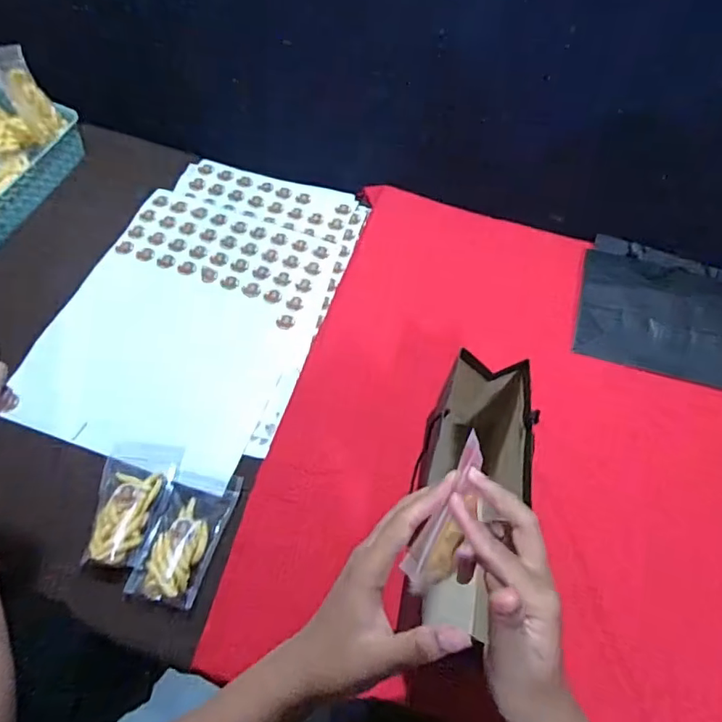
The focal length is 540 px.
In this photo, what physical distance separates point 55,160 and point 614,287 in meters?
0.995

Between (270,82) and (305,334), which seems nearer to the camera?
(305,334)

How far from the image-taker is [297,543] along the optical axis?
29.07 inches

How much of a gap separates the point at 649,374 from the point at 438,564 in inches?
25.26

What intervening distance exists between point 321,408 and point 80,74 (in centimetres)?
74.3

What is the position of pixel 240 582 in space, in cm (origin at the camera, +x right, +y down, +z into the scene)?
(-15.0, 27.6, 67.3)

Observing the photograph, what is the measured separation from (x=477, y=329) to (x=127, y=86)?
2.551 ft

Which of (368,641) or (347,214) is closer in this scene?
(368,641)

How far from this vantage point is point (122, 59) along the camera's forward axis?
975mm

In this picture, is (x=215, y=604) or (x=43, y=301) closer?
(x=215, y=604)

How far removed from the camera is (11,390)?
2.548 ft

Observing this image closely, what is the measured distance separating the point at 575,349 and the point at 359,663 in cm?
66.9

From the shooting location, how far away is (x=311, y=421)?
31.02 inches

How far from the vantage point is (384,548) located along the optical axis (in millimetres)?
337

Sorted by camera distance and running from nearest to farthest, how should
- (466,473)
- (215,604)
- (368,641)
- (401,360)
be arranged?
1. (368,641)
2. (466,473)
3. (215,604)
4. (401,360)

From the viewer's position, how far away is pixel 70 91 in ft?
3.171

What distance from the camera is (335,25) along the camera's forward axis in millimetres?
1019

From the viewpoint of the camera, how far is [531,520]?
342 mm

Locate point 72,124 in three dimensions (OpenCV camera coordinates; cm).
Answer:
(-52.0, -42.7, 98.0)

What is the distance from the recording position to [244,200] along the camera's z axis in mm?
1014

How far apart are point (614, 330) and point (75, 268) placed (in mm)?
984

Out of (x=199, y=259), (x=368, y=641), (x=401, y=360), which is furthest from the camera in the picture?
(x=199, y=259)

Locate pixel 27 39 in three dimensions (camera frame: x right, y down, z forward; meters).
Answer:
(-0.573, -0.552, 0.933)
